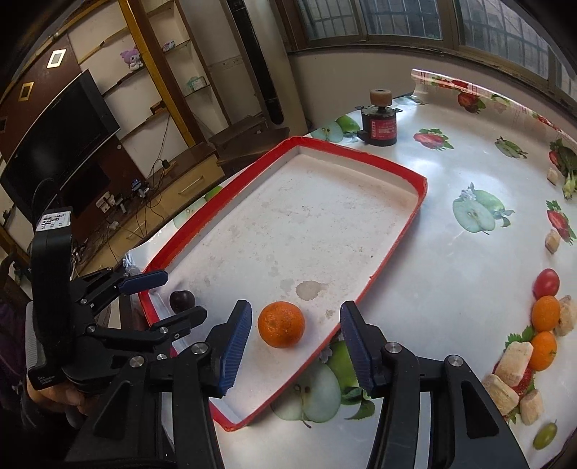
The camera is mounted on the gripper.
The camera's distance to point 173,129 comes out to 1.542 meters.
Point 207,115 lies at roughly 1.644 meters from the camera.
Looking through the camera, point 271,229 is about 0.245 meters away.
Depth-wise, point 426,154 exceeds point 431,340 by 0.133 meters.
Looking through the camera, point 245,363 is about 0.167 meters away.
The actual distance between point 245,363 and point 431,340 is close to 0.155 meters.
The picture puts point 321,377 at a depth of 0.150 meters.
